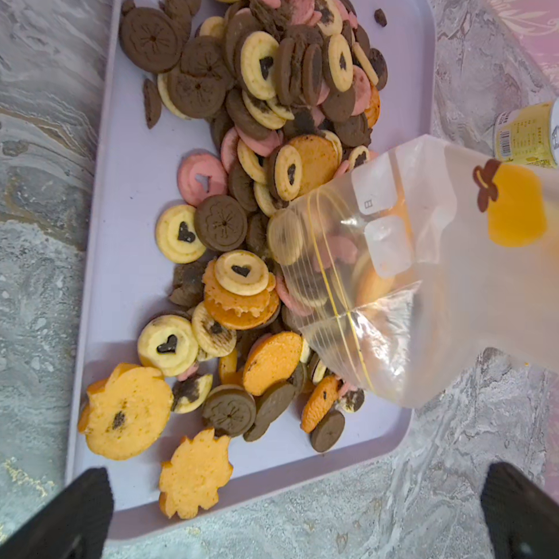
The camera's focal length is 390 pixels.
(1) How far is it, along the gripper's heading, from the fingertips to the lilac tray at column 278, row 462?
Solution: About 0.12 metres.
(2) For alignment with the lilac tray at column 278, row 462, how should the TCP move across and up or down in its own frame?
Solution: Left 0.01 metres, down 0.14 metres.
